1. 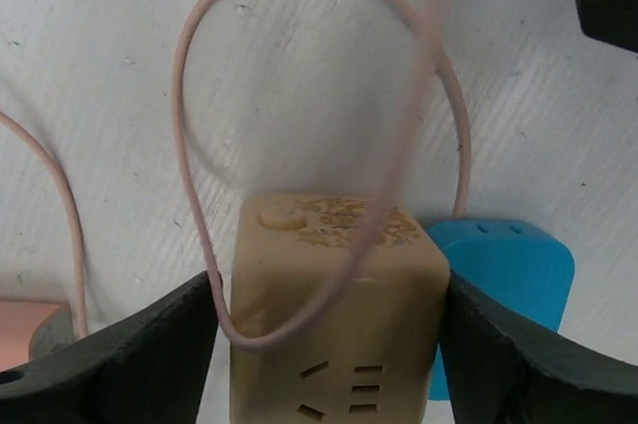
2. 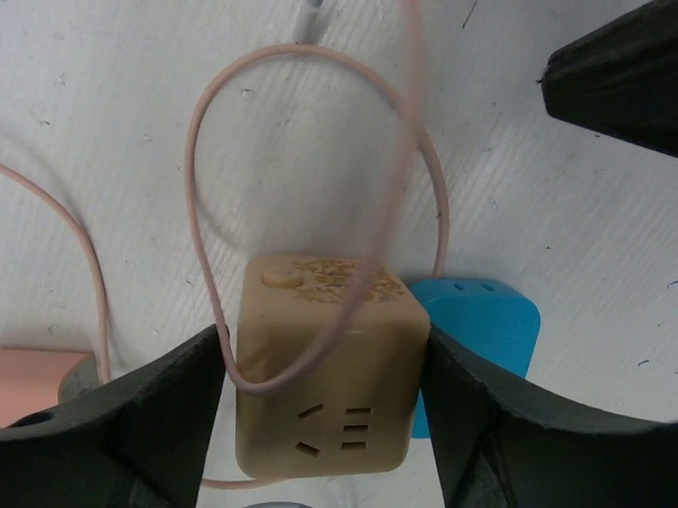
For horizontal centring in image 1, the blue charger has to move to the left.
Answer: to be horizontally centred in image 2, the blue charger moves left.
